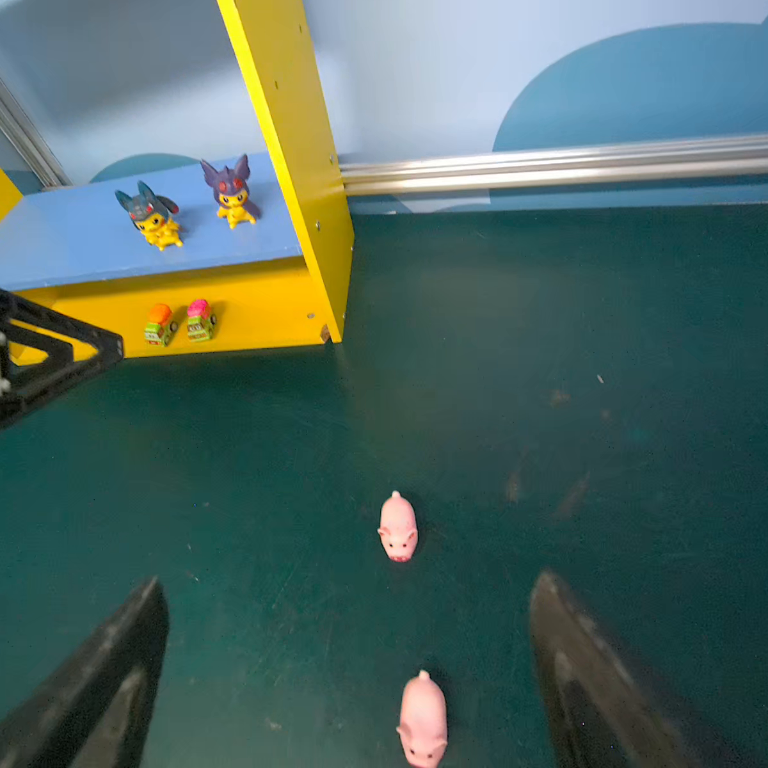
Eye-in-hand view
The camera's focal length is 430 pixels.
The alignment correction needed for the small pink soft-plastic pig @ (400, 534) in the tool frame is 53 millimetres right and 199 millimetres down.
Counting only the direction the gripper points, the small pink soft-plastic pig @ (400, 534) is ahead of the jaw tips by 204 millimetres.
